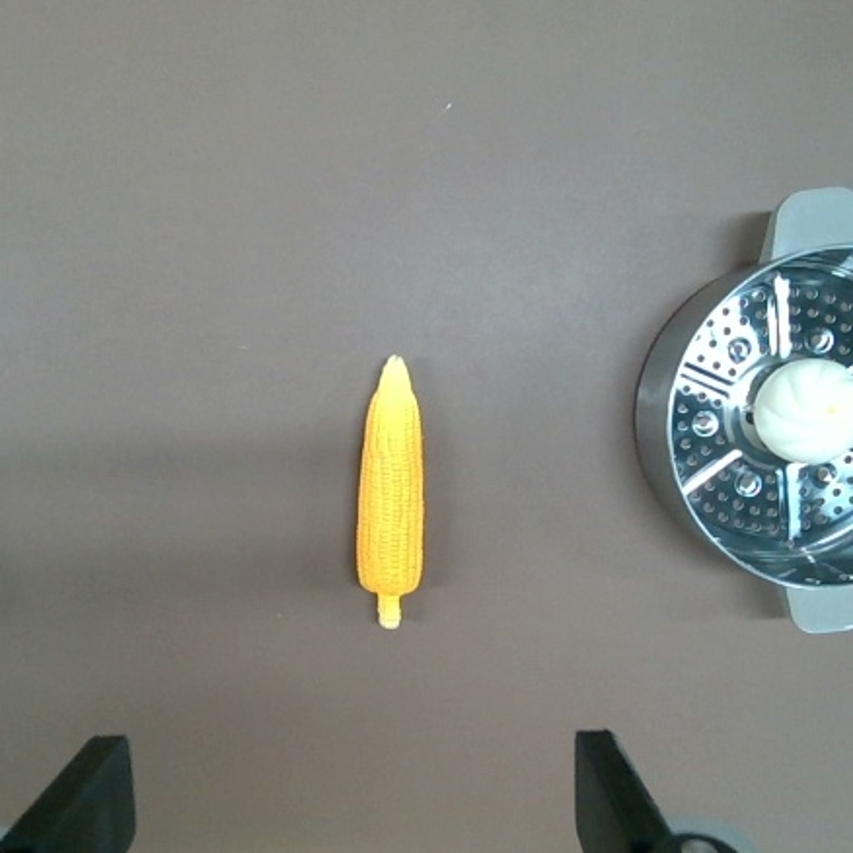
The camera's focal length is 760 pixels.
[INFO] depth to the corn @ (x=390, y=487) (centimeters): 54.5
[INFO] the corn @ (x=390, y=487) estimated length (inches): 8.1
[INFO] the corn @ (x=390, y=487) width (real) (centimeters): 4.6
